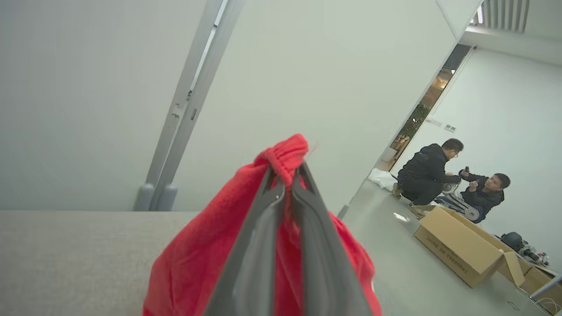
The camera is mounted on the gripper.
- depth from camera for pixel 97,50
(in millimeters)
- 433 mm from the camera.
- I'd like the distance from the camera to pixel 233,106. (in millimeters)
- The camera is 653 mm from pixel 233,106.
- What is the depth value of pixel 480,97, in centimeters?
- 335 cm, roughly.
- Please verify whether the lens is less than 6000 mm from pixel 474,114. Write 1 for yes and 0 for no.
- 1
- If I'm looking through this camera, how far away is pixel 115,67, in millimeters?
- I'd estimate 464 mm.
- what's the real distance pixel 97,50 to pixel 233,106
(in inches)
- About 13 in.
